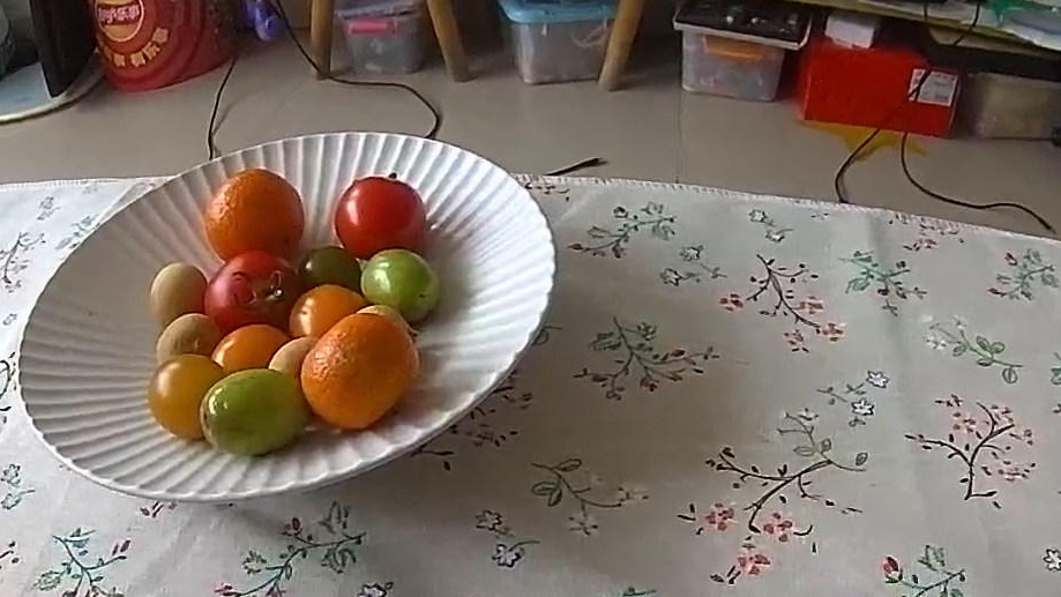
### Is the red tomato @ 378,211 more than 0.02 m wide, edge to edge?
Yes

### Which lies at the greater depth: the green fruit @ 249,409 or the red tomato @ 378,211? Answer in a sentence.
The red tomato is more distant.

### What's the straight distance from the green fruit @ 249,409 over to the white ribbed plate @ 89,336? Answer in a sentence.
I'd say 0.107 m.

